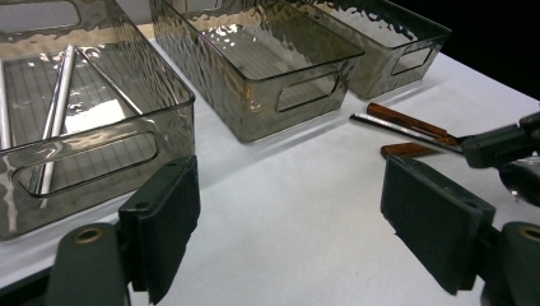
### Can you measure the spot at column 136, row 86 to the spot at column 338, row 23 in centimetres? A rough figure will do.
26

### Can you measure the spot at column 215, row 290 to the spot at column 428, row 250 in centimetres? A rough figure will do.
15

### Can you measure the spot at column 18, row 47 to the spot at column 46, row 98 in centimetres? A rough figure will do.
10

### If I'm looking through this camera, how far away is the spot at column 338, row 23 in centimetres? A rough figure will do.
36

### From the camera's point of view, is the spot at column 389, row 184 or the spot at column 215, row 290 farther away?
spot at column 215, row 290

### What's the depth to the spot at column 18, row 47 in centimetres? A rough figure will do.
33

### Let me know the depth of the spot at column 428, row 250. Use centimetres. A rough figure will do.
8

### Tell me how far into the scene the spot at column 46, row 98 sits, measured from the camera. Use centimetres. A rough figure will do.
29

